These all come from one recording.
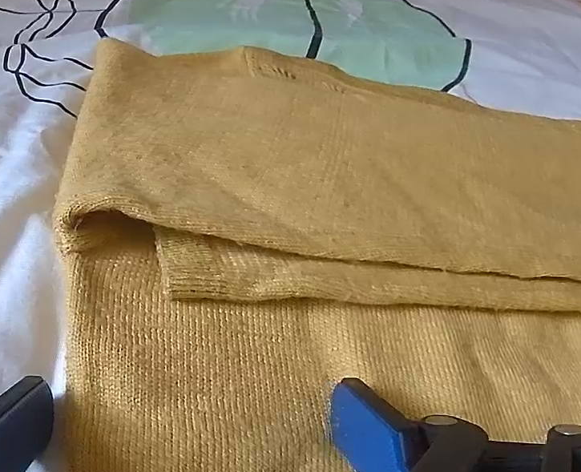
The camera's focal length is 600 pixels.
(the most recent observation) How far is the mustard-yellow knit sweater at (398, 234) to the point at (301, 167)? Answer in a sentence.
A straight line from the mustard-yellow knit sweater at (398, 234) to the point at (301, 167) would be 0.048 metres long.
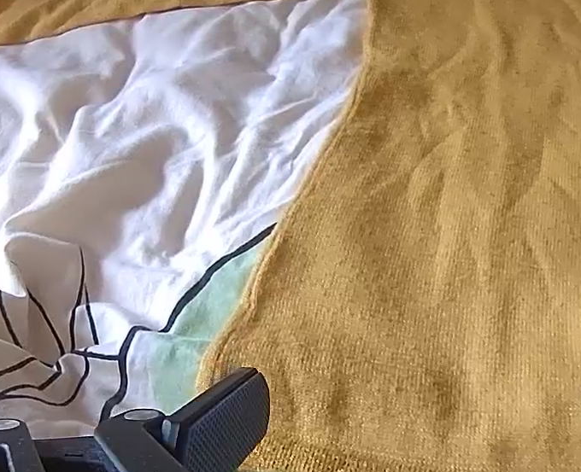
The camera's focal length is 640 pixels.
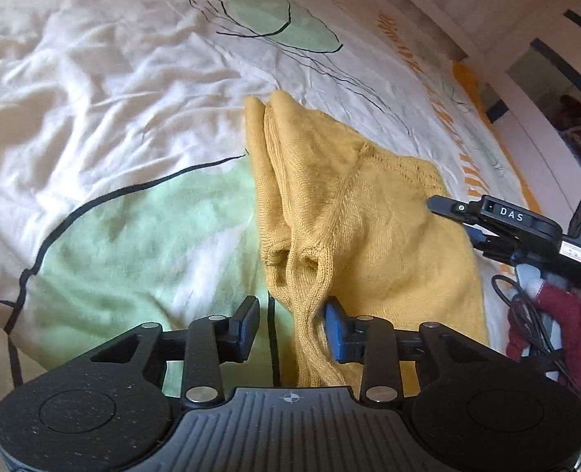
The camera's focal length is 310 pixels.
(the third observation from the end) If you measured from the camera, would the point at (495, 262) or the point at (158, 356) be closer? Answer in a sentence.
In the comparison between the point at (495, 262) and the point at (158, 356), the closer to the camera is the point at (158, 356).
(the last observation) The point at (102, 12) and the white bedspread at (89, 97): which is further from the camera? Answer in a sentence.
Between the point at (102, 12) and the white bedspread at (89, 97), the more distant from the lens is the point at (102, 12).
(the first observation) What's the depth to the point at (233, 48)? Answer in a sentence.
Judging by eye, the point at (233, 48) is 0.308 metres from the camera.
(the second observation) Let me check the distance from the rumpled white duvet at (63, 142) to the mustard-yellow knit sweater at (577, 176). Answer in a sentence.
The 3D distance between the rumpled white duvet at (63, 142) and the mustard-yellow knit sweater at (577, 176) comes to 0.274 metres.
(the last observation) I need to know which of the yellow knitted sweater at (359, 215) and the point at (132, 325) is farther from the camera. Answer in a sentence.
Of the yellow knitted sweater at (359, 215) and the point at (132, 325), the one with the larger depth is the yellow knitted sweater at (359, 215).
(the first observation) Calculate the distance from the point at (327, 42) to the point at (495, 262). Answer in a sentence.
The vector from the point at (327, 42) to the point at (495, 262) has a length of 0.190 metres.
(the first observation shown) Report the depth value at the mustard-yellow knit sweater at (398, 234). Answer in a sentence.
The depth of the mustard-yellow knit sweater at (398, 234) is 0.199 metres.
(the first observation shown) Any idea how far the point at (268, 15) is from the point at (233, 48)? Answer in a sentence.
The distance separating the point at (268, 15) and the point at (233, 48) is roughly 0.081 metres.
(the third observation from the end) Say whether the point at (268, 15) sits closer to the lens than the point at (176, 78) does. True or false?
false
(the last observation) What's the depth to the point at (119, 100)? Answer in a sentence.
The point at (119, 100) is at a depth of 0.158 metres.
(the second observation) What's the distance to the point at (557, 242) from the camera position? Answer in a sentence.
Measured from the camera, the point at (557, 242) is 0.245 metres away.
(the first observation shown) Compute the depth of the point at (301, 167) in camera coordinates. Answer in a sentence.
Looking through the camera, the point at (301, 167) is about 0.224 metres away.
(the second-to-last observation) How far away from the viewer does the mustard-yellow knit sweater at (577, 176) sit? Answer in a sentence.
From the lens, the mustard-yellow knit sweater at (577, 176) is about 0.266 metres away.
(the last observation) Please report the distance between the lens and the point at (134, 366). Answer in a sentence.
The point at (134, 366) appears at a camera distance of 0.067 metres.
